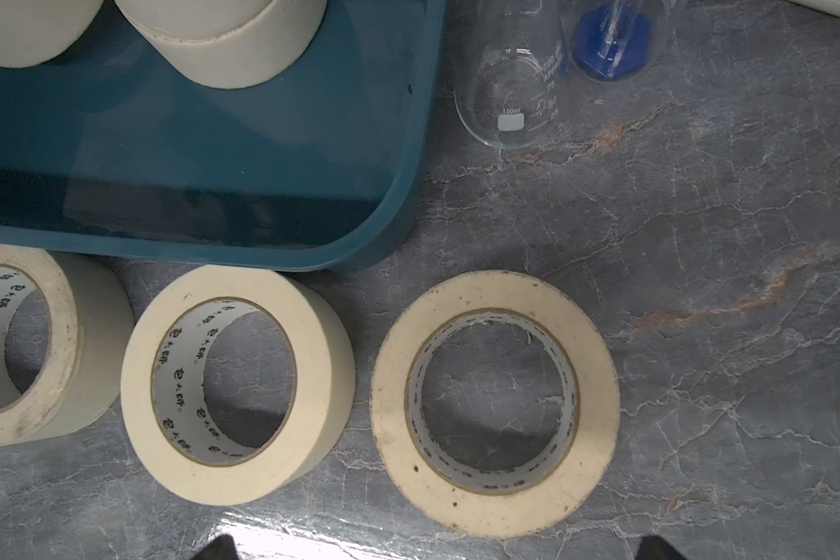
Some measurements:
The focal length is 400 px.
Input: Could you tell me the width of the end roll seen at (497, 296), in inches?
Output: 4.5 inches
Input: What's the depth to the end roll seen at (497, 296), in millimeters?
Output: 191 millimeters
